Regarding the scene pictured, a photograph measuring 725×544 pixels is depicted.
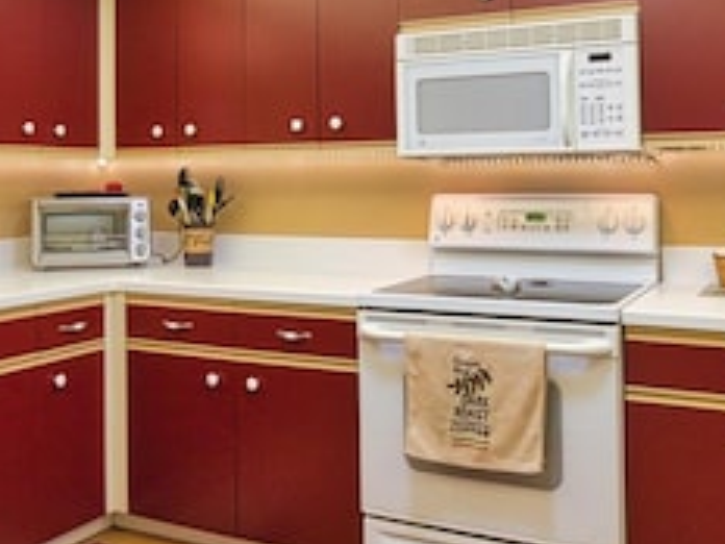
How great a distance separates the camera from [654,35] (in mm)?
2777

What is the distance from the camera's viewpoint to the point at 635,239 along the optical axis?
300cm

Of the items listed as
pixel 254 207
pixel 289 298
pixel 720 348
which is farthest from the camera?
pixel 254 207

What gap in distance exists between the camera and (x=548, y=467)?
262 cm

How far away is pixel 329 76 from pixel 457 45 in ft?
1.66

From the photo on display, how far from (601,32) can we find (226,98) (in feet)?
4.59

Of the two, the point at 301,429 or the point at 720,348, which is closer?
the point at 720,348

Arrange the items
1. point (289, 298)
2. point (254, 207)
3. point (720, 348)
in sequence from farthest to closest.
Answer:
point (254, 207), point (289, 298), point (720, 348)

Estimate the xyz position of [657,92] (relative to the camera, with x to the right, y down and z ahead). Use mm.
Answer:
(866, -540, 2789)

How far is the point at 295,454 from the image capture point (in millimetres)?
3043

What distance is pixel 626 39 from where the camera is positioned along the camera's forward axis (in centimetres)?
275

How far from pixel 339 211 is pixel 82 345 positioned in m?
1.05

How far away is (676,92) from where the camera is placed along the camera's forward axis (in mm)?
2768

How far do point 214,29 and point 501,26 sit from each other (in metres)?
1.14

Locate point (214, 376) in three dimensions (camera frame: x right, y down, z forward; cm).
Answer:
(-49, 32, 314)

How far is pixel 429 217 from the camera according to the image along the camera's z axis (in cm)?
338

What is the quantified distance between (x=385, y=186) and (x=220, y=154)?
2.13 ft

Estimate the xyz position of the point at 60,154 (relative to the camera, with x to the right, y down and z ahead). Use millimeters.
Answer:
(-1146, -453, 3522)

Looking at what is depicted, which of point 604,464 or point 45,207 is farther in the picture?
point 45,207

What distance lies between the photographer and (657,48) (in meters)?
2.78

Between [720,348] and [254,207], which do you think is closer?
[720,348]

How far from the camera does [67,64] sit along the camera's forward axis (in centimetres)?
350

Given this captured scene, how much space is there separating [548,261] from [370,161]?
767 millimetres
